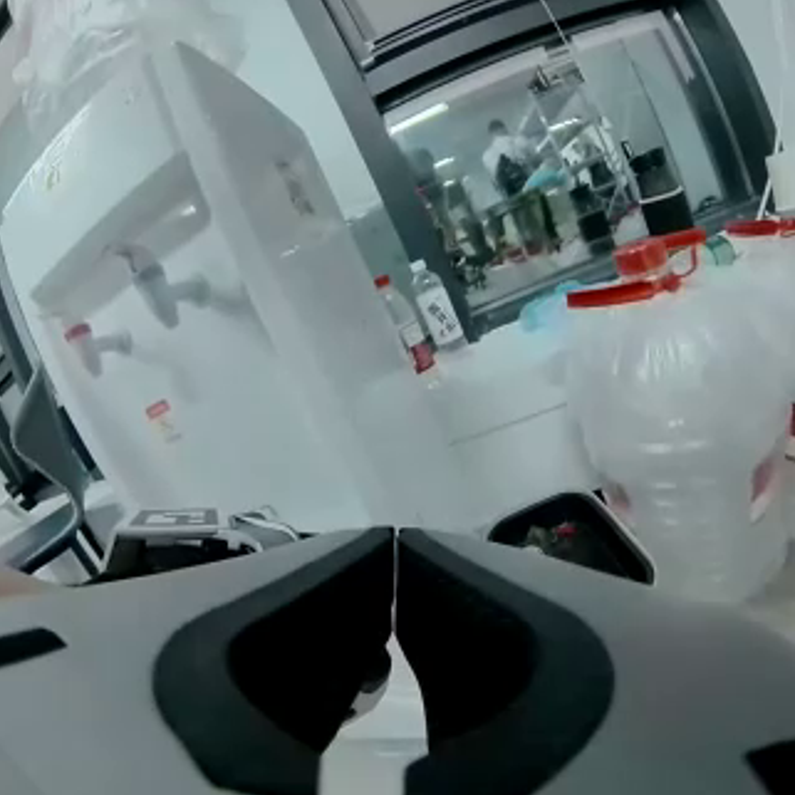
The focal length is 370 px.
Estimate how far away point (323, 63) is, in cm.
71.1
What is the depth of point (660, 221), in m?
0.60
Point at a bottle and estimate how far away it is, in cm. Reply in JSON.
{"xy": [434, 300], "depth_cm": 74.0}
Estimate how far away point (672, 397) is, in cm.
34.0
